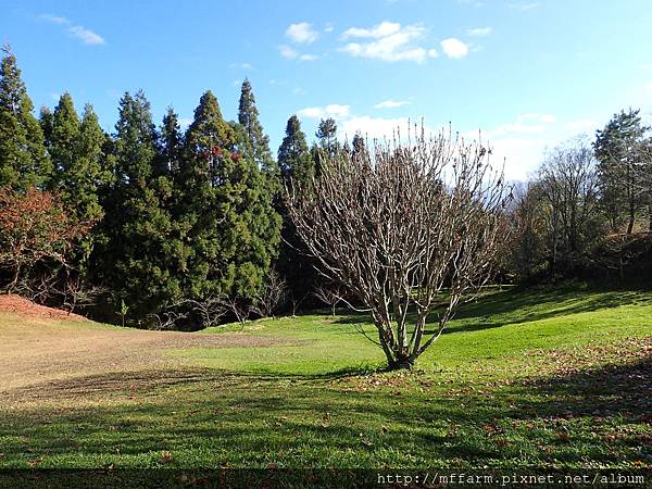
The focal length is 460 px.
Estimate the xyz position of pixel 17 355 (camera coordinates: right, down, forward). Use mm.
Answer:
(-12220, 4418, 18203)

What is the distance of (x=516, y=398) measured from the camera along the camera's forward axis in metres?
7.96

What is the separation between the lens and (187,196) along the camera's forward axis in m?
36.4

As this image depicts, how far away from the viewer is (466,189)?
1094cm

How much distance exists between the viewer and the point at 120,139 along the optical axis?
38.4 metres

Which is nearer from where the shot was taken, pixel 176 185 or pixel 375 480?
pixel 375 480

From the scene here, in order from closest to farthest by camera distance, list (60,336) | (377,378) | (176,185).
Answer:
(377,378)
(60,336)
(176,185)

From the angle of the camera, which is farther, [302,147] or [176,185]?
[302,147]

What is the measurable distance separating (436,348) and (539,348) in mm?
4000

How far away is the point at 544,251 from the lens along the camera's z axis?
39.0 metres

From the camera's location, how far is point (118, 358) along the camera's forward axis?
17.1 metres

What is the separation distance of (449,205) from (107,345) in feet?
58.8

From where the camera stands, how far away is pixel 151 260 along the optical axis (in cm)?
3462

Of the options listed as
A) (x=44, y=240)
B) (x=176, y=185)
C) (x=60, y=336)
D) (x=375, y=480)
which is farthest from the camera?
(x=176, y=185)

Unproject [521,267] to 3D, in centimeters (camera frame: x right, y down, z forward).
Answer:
(1672, 200, 3934)

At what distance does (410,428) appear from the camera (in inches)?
241

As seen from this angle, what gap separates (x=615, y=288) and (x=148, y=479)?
34.2 m

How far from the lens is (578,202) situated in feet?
130

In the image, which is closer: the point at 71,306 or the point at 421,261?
the point at 421,261

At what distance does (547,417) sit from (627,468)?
2.09 m

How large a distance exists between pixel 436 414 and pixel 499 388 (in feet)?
8.62

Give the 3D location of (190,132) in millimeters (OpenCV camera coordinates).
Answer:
(-10779, -8961, 36562)

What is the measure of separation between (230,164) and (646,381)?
3229 centimetres
